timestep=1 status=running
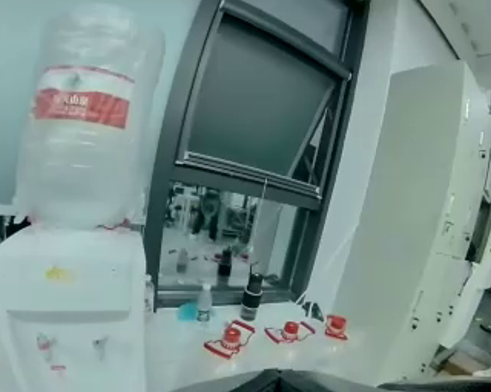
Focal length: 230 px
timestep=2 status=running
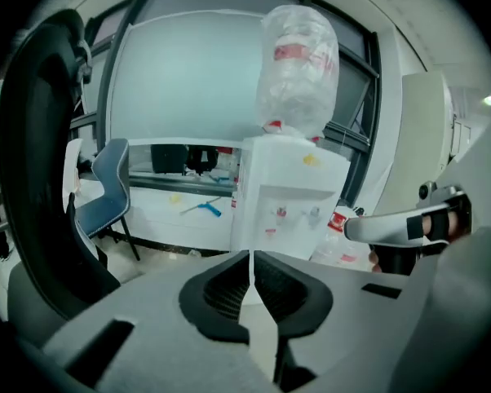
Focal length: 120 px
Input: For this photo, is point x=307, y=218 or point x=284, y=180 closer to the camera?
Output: It looks like point x=284, y=180 is nearer.
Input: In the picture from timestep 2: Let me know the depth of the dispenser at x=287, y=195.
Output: Depth: 316 millimetres.
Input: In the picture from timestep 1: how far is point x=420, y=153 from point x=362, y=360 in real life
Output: Close to 1069 millimetres.
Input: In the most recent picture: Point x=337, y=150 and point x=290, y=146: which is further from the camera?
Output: The farther one is point x=337, y=150.
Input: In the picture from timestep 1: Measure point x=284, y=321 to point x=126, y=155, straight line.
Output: approx 1136 millimetres
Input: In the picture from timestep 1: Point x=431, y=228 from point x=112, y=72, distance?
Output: My estimate is 1144 millimetres.
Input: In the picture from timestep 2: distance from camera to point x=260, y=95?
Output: Point x=260, y=95 sits about 282 millimetres away.
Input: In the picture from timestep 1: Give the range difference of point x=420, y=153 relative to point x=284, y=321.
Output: Approximately -226 millimetres.
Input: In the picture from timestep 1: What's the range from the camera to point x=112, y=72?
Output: Close to 414 millimetres.
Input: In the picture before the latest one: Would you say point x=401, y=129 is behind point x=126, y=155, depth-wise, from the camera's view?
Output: yes
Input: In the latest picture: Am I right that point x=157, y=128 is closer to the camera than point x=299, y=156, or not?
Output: no
